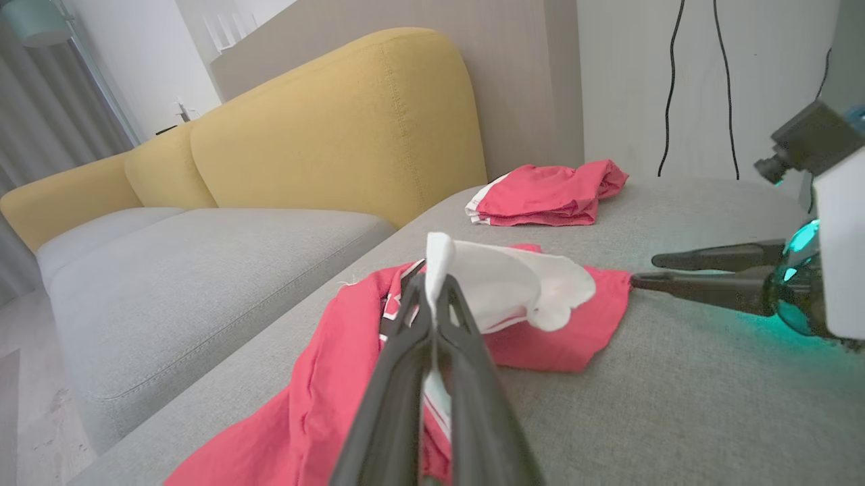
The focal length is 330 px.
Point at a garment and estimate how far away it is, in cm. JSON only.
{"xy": [548, 196], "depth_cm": 37.9}
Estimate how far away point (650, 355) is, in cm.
20.2
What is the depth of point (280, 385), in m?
0.247
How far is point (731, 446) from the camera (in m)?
0.151
